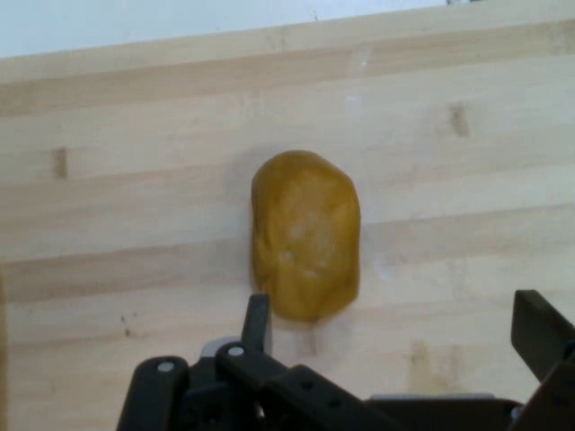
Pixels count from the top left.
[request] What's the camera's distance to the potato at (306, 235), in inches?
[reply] 10.5 in
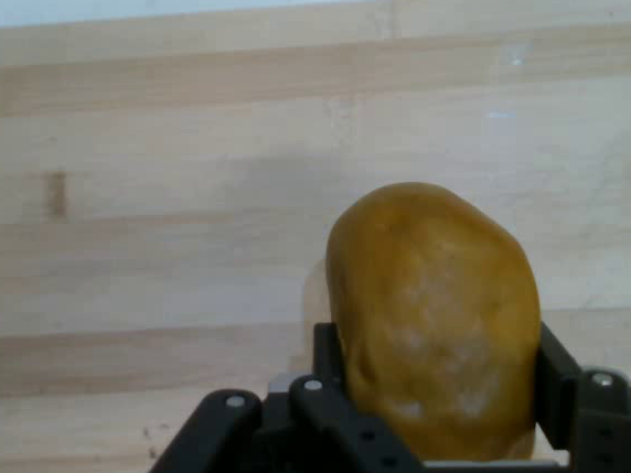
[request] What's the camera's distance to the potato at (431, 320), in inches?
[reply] 6.0 in
